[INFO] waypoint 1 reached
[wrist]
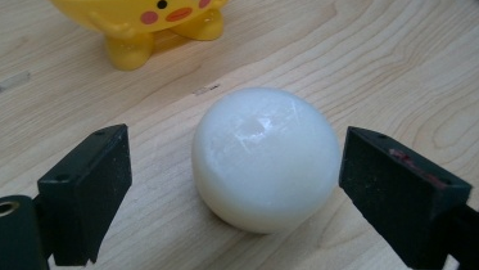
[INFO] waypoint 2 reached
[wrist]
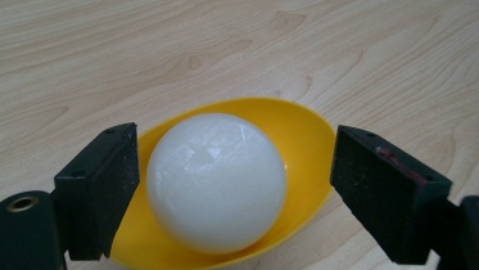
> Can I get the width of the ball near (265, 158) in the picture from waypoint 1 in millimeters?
To fit around the ball near (265, 158) in the picture from waypoint 1, the fingers should spread 62 millimetres.
